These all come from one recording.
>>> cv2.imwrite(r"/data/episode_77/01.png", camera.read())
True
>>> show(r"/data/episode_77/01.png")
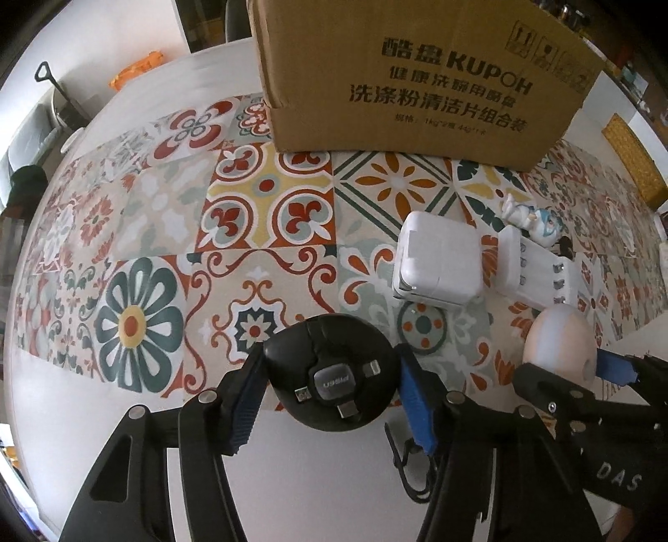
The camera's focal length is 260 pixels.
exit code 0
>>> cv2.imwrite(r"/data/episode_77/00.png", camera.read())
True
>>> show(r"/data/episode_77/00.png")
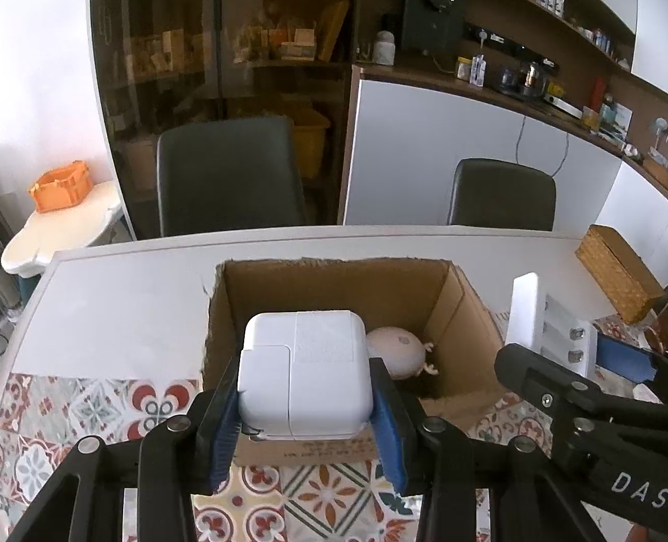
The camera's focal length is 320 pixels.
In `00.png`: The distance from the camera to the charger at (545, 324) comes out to 13 cm.
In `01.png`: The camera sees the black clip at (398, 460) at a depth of 10 cm.
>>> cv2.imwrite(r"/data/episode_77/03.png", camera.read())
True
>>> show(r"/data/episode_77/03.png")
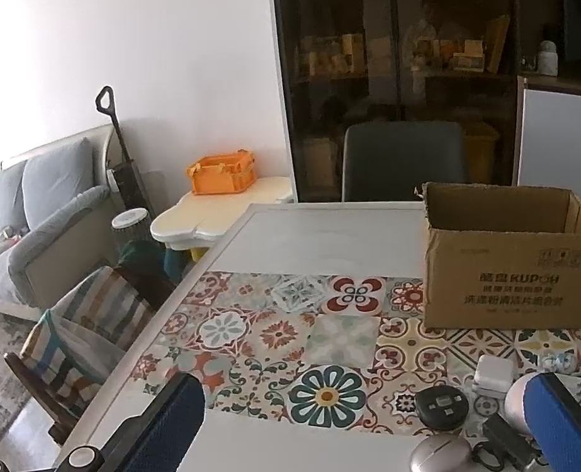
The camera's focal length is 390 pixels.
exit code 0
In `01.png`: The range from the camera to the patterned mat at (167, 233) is 15 cm.
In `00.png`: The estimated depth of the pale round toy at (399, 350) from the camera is 31 cm.
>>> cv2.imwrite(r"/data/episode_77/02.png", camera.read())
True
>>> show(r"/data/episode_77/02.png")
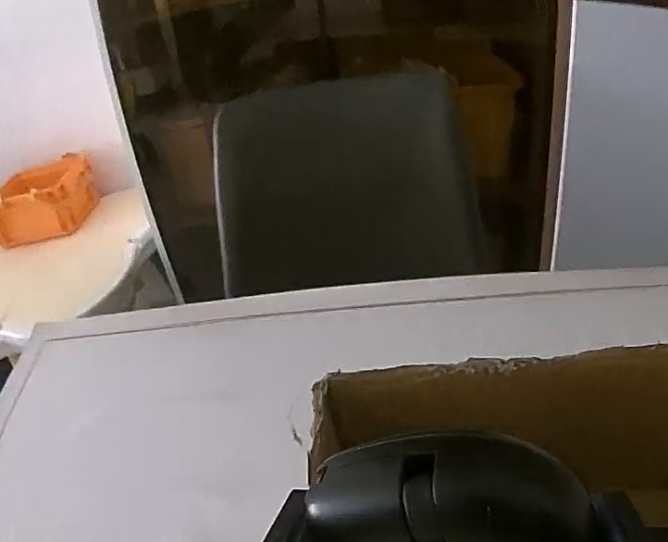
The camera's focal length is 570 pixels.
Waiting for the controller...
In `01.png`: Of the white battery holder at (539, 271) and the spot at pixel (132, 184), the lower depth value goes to the white battery holder at (539, 271).
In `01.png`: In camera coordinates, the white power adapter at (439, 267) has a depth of 11 cm.
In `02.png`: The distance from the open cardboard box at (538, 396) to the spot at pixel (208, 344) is 36 cm.
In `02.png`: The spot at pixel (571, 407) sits 28 cm from the camera.
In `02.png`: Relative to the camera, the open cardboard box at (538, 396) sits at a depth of 28 cm.
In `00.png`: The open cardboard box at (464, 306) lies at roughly 29 cm from the camera.
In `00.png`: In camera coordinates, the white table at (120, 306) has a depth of 40 cm.
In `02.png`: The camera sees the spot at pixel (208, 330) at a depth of 57 cm.
